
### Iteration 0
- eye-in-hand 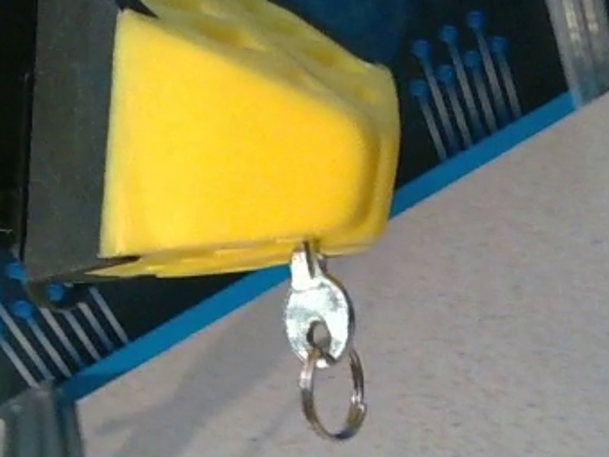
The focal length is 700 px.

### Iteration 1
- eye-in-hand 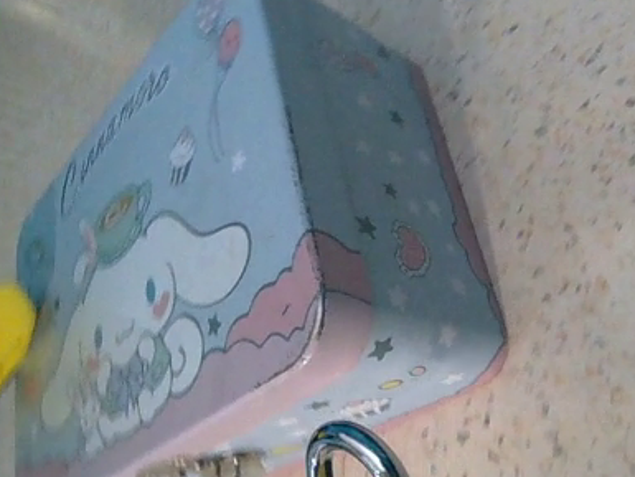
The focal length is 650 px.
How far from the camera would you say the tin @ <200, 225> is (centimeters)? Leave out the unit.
18
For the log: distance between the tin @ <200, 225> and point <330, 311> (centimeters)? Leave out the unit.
6
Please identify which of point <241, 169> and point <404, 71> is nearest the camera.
point <241, 169>
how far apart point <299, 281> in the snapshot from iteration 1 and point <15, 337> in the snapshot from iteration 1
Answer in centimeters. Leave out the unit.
15
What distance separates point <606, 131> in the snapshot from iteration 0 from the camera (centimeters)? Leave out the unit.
75
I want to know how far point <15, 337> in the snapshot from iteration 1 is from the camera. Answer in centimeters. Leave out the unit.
24
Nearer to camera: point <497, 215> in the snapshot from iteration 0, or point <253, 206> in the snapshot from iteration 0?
point <253, 206> in the snapshot from iteration 0
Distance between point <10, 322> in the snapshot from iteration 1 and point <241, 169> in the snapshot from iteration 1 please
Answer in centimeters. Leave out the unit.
13
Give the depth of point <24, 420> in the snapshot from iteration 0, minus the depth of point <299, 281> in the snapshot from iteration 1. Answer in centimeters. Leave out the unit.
56
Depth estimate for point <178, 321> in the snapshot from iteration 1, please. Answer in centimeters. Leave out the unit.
18
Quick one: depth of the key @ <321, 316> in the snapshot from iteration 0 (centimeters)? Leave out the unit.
10
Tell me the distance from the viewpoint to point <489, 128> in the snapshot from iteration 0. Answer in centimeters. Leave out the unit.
88
